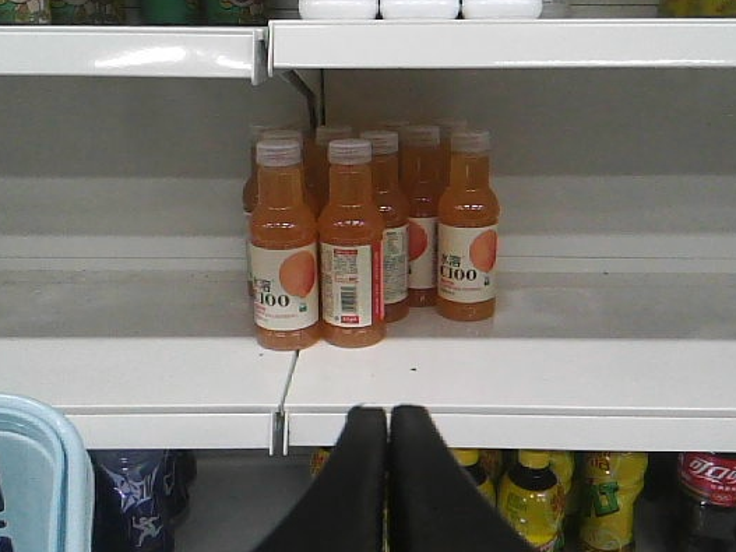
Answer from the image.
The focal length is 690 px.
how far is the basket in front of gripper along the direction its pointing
18.1 cm
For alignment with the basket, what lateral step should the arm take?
Left 17.4 cm
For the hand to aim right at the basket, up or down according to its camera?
Down
